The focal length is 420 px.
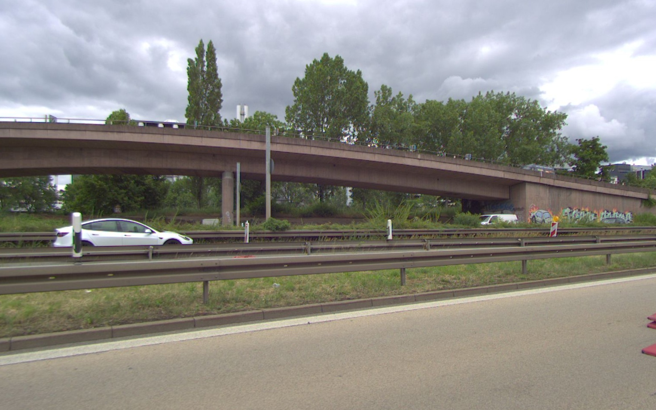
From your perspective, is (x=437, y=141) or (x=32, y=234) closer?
(x=32, y=234)

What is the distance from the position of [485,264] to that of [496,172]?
117 feet

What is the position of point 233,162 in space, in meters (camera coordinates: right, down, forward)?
(-8.32, -3.53, 36.58)

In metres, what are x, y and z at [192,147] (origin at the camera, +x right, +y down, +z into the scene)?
(-11.52, -4.65, 35.39)

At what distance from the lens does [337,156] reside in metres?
38.2

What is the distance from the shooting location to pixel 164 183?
51631 mm

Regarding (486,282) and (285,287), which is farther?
(486,282)

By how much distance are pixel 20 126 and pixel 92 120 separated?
5.62 meters

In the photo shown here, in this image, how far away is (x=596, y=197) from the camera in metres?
51.5

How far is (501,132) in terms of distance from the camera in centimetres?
6859

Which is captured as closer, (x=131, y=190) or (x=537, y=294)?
(x=537, y=294)

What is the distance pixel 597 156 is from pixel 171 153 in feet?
205

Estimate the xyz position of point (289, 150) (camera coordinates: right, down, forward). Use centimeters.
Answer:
(-333, -449, 3628)

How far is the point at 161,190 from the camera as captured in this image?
51.8 meters

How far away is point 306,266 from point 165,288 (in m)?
2.31

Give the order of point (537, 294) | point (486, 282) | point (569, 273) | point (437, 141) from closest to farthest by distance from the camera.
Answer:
point (537, 294)
point (486, 282)
point (569, 273)
point (437, 141)

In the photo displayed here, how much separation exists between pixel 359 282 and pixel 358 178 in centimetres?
3250

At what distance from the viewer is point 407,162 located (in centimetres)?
4036

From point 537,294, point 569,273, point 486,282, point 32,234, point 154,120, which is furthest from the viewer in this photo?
point 154,120

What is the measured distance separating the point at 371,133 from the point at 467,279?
52.4m

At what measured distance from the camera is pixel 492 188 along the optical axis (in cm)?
4701

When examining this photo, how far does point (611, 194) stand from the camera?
173 ft

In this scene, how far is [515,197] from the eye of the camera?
46853 millimetres
